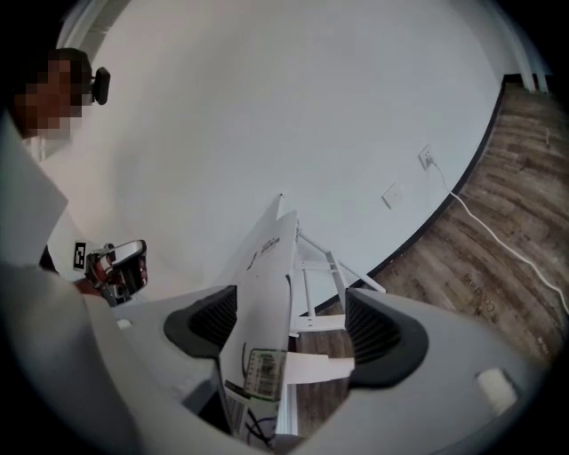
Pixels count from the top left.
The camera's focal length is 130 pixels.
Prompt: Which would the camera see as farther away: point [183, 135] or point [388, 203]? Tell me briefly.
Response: Point [388, 203] is farther.

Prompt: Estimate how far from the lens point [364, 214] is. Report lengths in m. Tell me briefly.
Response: Point [364, 214] sits about 0.467 metres away.

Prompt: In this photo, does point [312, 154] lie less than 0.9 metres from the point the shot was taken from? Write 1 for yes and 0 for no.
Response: 1

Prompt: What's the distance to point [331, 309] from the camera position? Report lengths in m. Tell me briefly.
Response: That's 0.709 metres.

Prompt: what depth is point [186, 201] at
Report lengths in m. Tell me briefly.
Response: Point [186, 201] sits about 0.467 metres away.

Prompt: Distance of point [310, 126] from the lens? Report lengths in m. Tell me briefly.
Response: Roughly 0.352 metres.

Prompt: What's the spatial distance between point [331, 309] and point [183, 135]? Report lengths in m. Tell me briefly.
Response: About 1.092 metres apart.

